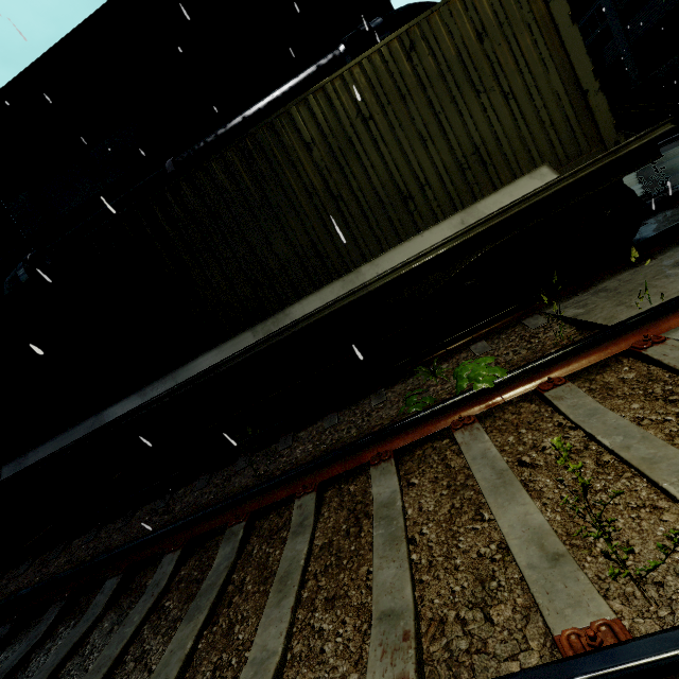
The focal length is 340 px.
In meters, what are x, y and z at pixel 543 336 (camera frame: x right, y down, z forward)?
(2.48, -0.03, 4.12)

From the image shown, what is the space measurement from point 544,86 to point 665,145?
29577mm

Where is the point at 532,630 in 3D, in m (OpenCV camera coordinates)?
(0.78, 1.18, 1.37)

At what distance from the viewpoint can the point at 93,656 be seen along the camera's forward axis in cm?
268

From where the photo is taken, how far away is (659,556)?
139cm

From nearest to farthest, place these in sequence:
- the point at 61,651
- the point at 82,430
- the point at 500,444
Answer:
1. the point at 500,444
2. the point at 61,651
3. the point at 82,430

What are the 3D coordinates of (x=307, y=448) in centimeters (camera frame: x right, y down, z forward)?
(-44, 150, 467)

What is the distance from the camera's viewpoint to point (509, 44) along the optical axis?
4.27 meters

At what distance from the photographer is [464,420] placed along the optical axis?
286cm

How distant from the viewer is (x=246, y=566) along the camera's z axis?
9.13 feet

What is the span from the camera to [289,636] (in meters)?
1.92

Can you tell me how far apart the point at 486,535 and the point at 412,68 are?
5289 mm

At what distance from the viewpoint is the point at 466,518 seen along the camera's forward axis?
2.08 metres

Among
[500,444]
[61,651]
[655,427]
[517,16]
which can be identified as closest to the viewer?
[655,427]

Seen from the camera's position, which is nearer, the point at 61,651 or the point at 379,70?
the point at 61,651

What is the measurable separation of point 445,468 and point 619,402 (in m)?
1.28

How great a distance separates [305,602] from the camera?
2123 millimetres

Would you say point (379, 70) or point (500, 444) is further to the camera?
point (379, 70)

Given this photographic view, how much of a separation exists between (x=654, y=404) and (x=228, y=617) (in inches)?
124

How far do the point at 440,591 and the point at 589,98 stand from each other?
222 inches

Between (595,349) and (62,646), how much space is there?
5.16 m

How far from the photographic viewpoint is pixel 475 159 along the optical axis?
458 cm
